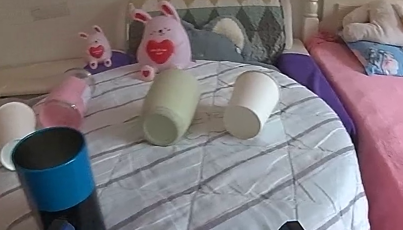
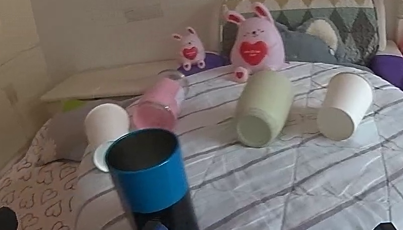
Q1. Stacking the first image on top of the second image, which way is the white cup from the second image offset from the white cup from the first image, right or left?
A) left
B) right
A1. B

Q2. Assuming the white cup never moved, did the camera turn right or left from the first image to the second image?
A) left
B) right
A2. A

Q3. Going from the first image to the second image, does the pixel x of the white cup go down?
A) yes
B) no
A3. B

